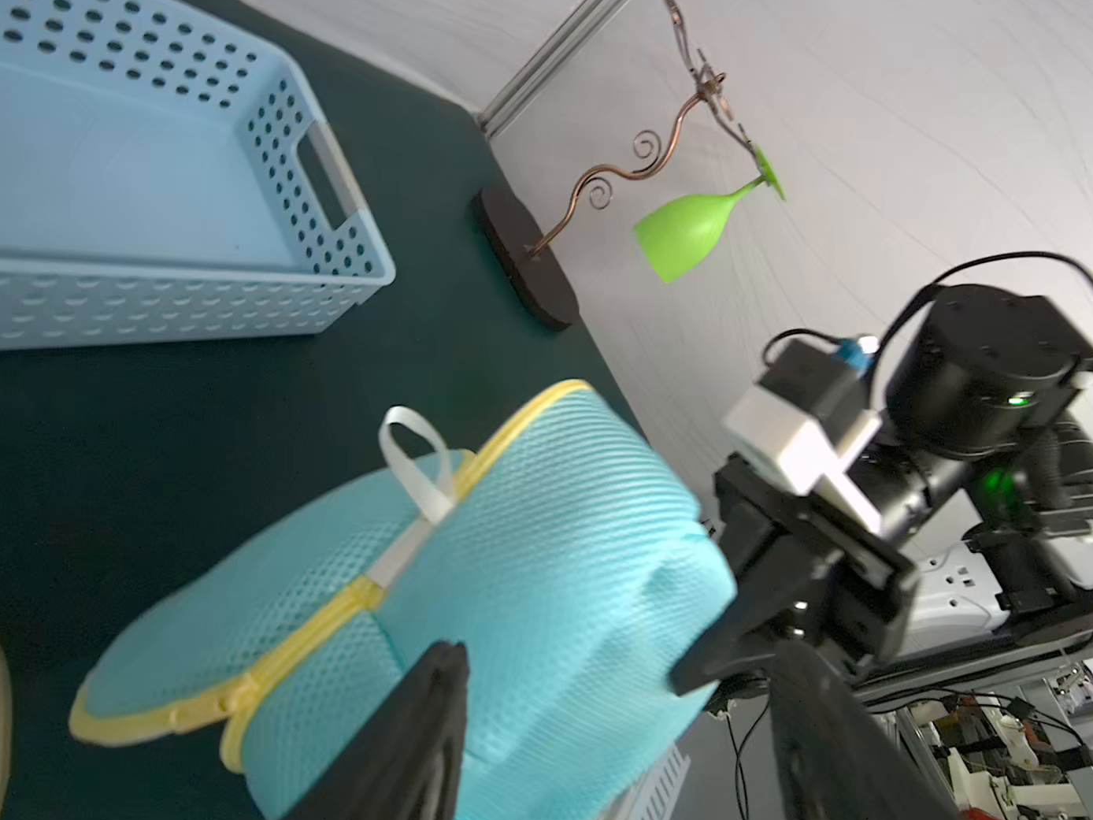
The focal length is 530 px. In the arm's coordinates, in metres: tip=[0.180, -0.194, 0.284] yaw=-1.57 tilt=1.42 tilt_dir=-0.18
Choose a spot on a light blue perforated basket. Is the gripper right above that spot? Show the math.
Light blue perforated basket: pixel (117, 190)
Going straight down, the gripper lands: below the picture
Offset right in the picture ≈ -0.178 m
Offset up in the picture ≈ 0.295 m
Picture right, in the arm's axes = (cos(yaw), sin(yaw)) = (cos(-1.57), sin(-1.57)) = (0.001, -1.000)
Picture up, in the arm's axes = (-sin(yaw), cos(yaw)) = (1.000, 0.001)
Move = offset right * picture right + offset up * picture up = -0.178 * (0.001, -1.000) + 0.295 * (1.000, 0.001) = (0.295, 0.178) m
Goal = tip + move = (0.180, -0.194) + (0.295, 0.178) = (0.475, -0.016) m
Length of the move = sqrt(0.295^2 + 0.178^2) = 0.345 m
Lined up (within 0.02 m)? 0.345 >= 0.02, so no
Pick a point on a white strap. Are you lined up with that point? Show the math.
White strap: pixel (432, 495)
Going straight down, the gripper lands: below the picture
Offset right in the picture ≈ -0.004 m
Offset up in the picture ≈ 0.073 m
Picture right, in the arm's axes = (cos(yaw), sin(yaw)) = (cos(-1.57), sin(-1.57)) = (0.001, -1.000)
Picture up, in the arm's axes = (-sin(yaw), cos(yaw)) = (1.000, 0.001)
Move = offset right * picture right + offset up * picture up = -0.004 * (0.001, -1.000) + 0.073 * (1.000, 0.001) = (0.073, 0.004) m
Goal = tip + move = (0.180, -0.194) + (0.073, 0.004) = (0.253, -0.190) m
Length of the move = sqrt(0.073^2 + 0.004^2) = 0.073 m
Lined up (within 0.02 m)? 0.073 >= 0.02, so no
